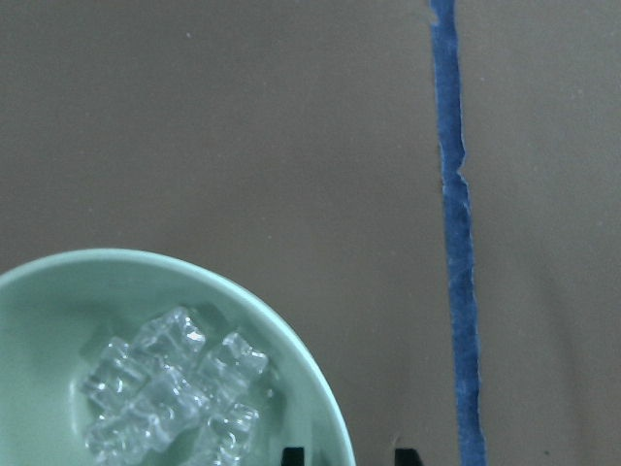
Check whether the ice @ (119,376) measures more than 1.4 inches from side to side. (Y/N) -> N
